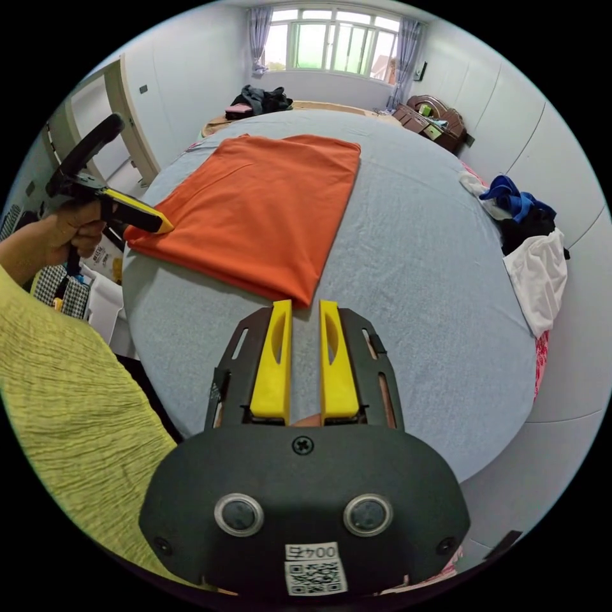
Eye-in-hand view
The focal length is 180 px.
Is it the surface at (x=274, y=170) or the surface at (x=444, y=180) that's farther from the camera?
It's the surface at (x=444, y=180).
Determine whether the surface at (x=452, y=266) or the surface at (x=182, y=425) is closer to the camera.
The surface at (x=182, y=425) is nearer the lens.
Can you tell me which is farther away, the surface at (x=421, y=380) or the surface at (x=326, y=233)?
Farther: the surface at (x=326, y=233)
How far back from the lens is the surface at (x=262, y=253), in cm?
It's roughly 29.7 cm from the lens.
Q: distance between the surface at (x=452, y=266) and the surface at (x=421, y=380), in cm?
Close to 29.4 cm.
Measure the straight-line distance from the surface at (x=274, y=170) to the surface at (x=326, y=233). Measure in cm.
They're about 26.3 cm apart.
